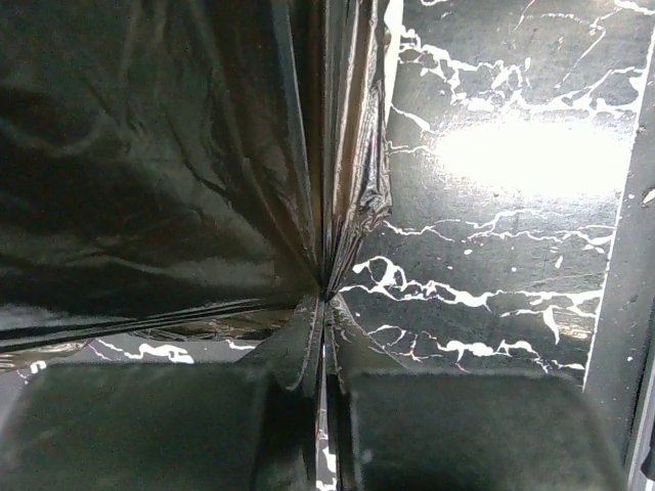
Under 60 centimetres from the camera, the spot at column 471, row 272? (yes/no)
Yes.

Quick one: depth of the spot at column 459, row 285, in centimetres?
26.3 centimetres.

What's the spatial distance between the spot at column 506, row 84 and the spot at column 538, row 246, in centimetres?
10.3 centimetres.

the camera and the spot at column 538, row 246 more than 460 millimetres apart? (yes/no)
No.

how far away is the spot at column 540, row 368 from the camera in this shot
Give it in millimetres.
252 millimetres.

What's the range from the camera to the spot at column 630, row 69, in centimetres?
23.0 centimetres.

